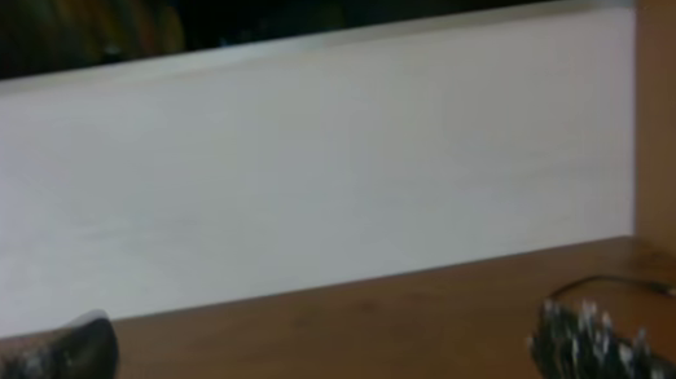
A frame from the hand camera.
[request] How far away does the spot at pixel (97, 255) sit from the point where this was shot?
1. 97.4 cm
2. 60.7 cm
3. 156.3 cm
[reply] 2
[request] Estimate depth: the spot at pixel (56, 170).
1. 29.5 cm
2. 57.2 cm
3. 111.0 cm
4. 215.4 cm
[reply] 2
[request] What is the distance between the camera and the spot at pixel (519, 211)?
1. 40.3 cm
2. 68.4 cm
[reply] 2
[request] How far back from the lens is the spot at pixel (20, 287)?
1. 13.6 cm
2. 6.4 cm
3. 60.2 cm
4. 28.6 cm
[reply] 3
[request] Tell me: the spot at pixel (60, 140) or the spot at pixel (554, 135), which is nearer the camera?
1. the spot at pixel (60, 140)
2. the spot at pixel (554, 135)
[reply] 1
